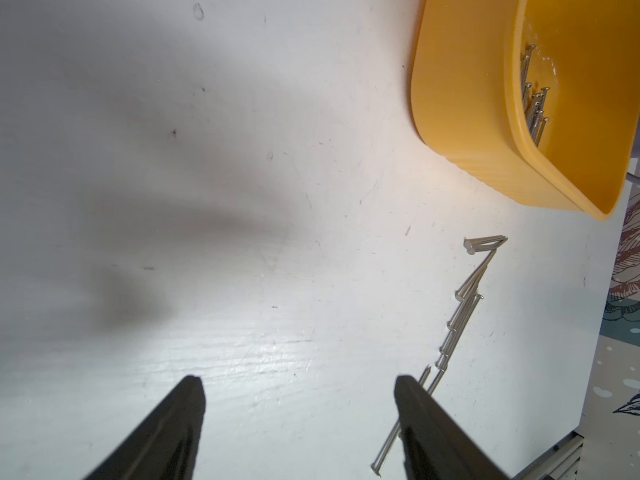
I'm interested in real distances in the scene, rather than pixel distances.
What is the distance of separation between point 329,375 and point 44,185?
16.5 cm

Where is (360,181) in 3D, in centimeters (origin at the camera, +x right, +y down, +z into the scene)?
(2.4, -3.4, 16.6)

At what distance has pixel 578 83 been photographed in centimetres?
26.8

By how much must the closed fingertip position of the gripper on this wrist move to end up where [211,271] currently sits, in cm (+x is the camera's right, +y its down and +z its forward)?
(-4.4, -3.5, 2.6)

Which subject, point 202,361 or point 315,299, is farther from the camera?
point 315,299

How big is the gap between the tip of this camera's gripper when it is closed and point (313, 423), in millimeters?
96

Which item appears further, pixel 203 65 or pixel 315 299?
pixel 315 299

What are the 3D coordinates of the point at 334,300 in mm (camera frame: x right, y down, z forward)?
(8, 35, 168)

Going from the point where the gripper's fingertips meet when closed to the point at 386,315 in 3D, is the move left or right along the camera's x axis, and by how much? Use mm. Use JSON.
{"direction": "right", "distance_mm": 53}

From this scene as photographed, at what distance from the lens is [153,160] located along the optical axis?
0.10 m

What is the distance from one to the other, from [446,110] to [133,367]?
0.647ft

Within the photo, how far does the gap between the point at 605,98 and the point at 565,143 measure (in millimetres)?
41

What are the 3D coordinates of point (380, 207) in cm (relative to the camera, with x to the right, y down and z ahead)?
(3.9, -2.0, 17.9)

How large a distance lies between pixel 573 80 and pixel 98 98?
0.38 metres

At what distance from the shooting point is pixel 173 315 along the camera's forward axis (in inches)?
4.53

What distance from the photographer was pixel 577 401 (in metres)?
0.57

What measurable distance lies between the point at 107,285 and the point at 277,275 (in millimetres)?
74

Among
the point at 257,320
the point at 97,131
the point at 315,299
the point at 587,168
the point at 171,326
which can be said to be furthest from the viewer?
the point at 587,168

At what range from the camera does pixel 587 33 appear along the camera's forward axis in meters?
0.23

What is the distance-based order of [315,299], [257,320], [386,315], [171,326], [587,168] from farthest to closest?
[587,168] > [386,315] > [315,299] > [257,320] > [171,326]

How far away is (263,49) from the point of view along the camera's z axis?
0.12 m

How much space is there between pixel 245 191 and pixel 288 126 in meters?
0.04

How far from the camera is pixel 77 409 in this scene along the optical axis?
100mm

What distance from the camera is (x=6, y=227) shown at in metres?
0.08

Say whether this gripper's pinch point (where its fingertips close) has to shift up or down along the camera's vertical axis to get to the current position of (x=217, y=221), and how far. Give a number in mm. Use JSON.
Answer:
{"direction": "up", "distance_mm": 57}

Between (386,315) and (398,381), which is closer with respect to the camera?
(398,381)

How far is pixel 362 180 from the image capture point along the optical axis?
16.7cm
